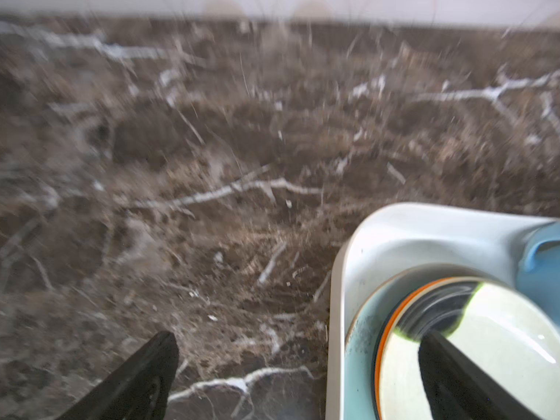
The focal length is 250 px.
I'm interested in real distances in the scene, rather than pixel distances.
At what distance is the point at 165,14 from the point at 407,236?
36.5 centimetres

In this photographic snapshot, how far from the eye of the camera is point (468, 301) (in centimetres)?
18.5

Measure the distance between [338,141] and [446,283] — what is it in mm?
162

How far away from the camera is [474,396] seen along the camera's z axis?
6.4 cm

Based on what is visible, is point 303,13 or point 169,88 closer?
point 169,88

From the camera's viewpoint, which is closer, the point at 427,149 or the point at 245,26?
the point at 427,149

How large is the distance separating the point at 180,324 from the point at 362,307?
16.0 centimetres

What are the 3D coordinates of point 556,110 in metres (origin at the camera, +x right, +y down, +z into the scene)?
(0.329, -0.110, 0.268)

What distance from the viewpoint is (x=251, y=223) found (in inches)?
9.69

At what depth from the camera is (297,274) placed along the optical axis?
0.23 meters

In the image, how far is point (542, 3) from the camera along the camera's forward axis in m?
0.28

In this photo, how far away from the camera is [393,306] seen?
0.20 m

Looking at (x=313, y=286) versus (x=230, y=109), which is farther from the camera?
(x=230, y=109)

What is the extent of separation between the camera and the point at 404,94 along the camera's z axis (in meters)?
0.28

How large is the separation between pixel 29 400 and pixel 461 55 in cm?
54.2

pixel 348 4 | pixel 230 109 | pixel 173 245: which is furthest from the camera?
pixel 348 4

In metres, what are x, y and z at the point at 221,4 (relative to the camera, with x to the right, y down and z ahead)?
(-0.070, -0.234, 0.302)

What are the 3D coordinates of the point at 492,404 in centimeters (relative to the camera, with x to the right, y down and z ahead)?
(5.4, 4.6, 5.9)

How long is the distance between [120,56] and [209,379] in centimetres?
33.1

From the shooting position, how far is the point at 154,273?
0.780 feet

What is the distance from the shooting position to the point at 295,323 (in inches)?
8.84

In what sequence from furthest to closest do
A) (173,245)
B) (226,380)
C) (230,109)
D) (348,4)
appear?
1. (348,4)
2. (230,109)
3. (173,245)
4. (226,380)

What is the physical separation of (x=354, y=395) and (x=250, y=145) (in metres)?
0.23
